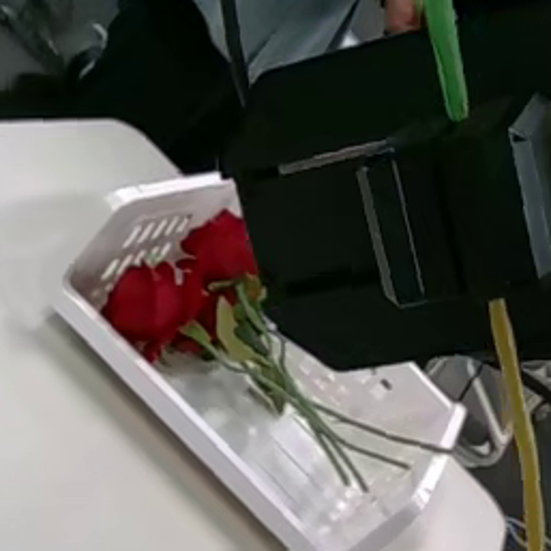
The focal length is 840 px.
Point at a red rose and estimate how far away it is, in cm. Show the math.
Pixel: (224, 245)
Endpoints: (208, 221), (227, 280)
Apparent size = √((227 - 208)² + (280 - 221)²) = 62 px
Physical size ≈ 5.8 cm
Distance = focal length × physical size / apparent size = 840 × 5.8 / 62 = 78.6 cm
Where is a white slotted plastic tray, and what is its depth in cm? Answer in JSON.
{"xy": [311, 498], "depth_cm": 79.3}
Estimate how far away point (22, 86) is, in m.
2.205
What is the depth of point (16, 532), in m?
0.544
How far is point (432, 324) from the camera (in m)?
0.173
